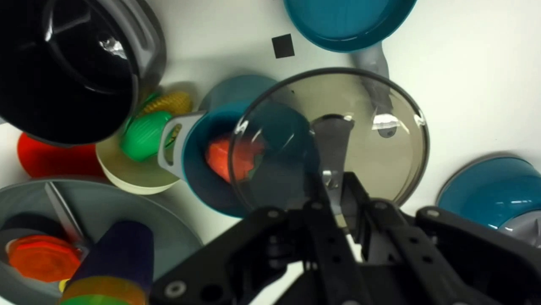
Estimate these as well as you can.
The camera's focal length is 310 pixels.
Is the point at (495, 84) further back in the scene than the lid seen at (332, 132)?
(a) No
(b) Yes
b
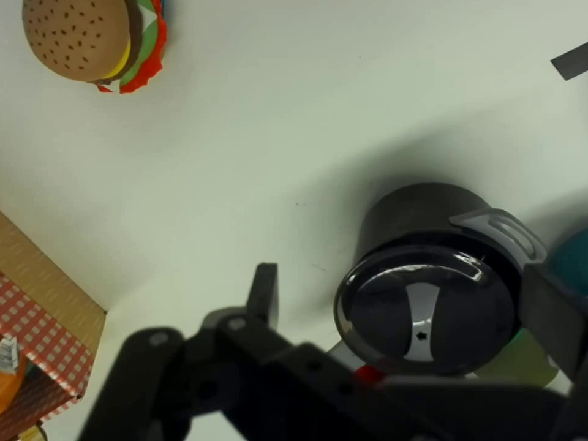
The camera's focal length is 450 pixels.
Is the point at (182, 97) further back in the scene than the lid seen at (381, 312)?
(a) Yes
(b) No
a
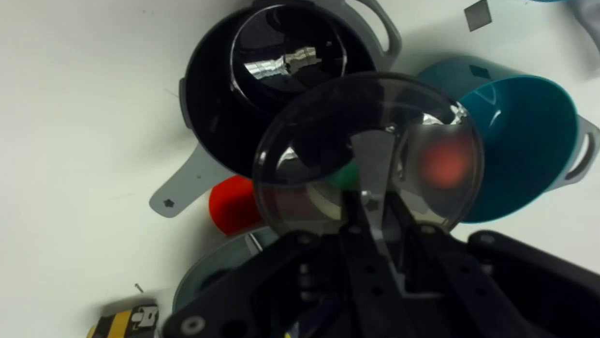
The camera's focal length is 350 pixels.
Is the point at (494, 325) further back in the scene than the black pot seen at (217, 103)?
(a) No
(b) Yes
a
